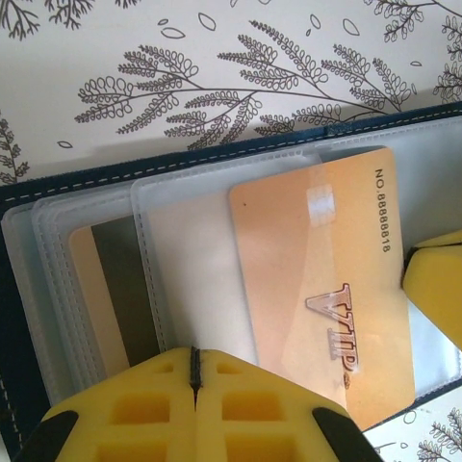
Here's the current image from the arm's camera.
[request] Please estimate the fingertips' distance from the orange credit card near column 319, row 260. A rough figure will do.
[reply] The gap from the gripper tips to the orange credit card near column 319, row 260 is around 2in.
